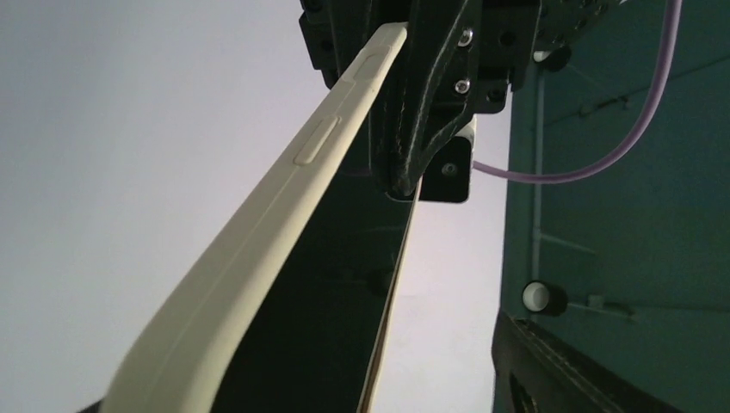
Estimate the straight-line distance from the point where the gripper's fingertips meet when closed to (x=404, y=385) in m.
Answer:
0.66

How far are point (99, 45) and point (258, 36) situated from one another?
0.752ft

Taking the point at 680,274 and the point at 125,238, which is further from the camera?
the point at 680,274

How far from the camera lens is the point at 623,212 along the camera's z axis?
257.1 centimetres

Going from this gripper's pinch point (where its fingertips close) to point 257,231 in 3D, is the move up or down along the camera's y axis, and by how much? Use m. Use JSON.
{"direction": "up", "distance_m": 0.030}

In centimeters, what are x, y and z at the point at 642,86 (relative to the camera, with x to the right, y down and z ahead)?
(200.4, -89.5, 265.6)

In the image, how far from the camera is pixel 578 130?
112.59 inches

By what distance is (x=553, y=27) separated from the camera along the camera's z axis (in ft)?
0.71

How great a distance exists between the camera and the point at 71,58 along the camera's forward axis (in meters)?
0.49

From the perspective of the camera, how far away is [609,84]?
2827 mm

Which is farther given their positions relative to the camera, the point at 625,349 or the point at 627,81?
the point at 627,81

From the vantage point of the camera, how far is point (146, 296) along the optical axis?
495 millimetres

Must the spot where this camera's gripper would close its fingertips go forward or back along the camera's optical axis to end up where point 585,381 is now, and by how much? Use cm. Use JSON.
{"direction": "back", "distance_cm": 3.4}

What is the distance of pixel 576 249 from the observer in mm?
2656

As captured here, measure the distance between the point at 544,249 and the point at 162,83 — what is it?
2.52 meters

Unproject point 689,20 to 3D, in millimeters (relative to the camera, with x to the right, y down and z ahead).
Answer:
(2194, -1286, 2491)

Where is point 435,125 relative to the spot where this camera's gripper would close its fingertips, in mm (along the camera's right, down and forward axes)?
(25, -67, 48)

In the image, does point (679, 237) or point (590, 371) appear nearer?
point (590, 371)

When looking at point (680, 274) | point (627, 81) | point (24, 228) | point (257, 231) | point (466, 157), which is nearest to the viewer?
point (257, 231)

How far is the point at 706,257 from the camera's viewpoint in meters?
2.23

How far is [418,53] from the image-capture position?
0.12 meters

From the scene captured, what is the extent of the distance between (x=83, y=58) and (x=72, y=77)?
0.097 feet

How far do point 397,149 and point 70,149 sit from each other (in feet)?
1.76

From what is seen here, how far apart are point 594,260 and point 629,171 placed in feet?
2.21

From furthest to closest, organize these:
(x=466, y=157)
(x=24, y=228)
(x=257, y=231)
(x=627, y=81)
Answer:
(x=627, y=81)
(x=24, y=228)
(x=466, y=157)
(x=257, y=231)

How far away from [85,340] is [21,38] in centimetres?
39.3

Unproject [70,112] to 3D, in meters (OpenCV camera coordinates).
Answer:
(-0.391, -0.129, 0.483)
